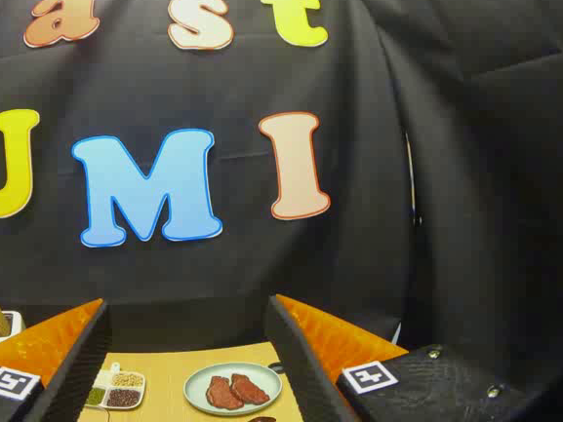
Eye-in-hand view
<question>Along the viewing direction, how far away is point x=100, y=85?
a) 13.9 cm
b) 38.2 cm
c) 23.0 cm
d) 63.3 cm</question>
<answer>d</answer>
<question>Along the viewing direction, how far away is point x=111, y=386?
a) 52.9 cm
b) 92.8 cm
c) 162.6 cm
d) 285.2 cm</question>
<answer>a</answer>
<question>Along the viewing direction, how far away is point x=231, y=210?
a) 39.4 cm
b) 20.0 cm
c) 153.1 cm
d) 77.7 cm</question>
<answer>d</answer>
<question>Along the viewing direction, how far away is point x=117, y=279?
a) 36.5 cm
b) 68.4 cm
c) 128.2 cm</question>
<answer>b</answer>
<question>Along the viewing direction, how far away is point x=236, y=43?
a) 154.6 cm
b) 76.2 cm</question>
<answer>b</answer>
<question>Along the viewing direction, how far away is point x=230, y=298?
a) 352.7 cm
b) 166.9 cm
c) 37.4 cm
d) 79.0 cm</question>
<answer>d</answer>
